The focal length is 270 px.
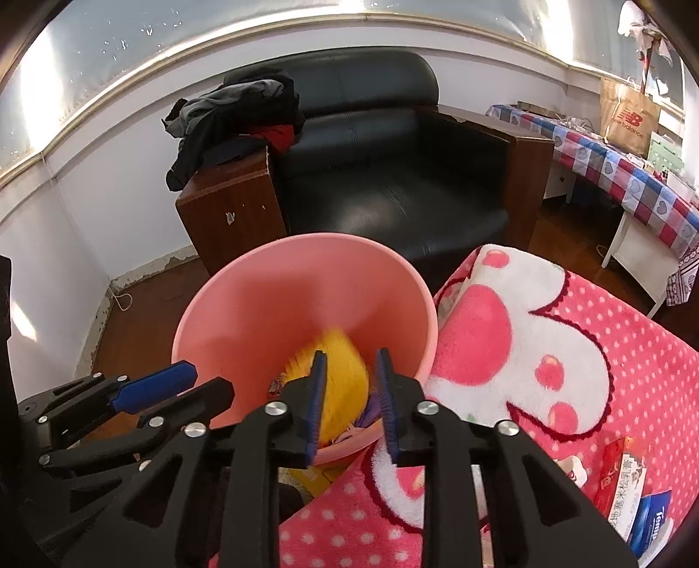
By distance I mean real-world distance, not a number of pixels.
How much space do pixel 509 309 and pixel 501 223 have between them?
497 mm

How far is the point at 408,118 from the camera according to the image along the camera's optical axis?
826mm

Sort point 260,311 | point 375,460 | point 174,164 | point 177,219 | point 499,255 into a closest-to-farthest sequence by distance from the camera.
point 375,460 < point 499,255 < point 260,311 < point 174,164 < point 177,219

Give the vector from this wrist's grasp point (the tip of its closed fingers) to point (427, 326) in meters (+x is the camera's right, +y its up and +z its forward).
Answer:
(0.054, 0.009, 0.057)

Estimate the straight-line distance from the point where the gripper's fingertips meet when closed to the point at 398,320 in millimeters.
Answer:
139

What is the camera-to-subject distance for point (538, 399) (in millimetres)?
158

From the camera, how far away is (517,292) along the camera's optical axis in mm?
220

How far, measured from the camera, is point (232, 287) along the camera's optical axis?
0.270 meters

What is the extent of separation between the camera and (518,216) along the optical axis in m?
0.634

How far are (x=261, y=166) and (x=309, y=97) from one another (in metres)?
0.545

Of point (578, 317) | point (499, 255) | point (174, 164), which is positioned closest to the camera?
point (578, 317)

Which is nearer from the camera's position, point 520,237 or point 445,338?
point 445,338

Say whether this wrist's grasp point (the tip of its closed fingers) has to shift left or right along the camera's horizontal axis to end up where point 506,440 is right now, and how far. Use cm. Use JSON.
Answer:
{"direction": "right", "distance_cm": 4.5}

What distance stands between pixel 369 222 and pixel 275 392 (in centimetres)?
44.3

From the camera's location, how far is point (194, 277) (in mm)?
1128

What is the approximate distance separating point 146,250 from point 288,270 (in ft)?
4.346

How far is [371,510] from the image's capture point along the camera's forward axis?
121 millimetres

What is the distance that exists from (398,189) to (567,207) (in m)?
1.350

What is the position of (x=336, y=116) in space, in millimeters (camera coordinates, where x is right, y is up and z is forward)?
(-50, 596, 802)

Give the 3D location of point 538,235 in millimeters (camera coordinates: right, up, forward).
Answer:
(921, 259, 1069)

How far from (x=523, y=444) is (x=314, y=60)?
1114mm

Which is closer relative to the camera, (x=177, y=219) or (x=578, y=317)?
(x=578, y=317)

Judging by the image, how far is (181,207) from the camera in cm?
38.7

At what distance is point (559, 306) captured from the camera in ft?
0.676

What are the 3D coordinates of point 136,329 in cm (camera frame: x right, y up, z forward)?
(-98.3, -18.9, 93.5)

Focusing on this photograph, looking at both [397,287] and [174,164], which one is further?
[174,164]

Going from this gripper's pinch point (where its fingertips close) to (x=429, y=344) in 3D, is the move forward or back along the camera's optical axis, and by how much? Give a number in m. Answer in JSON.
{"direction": "forward", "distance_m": 0.043}
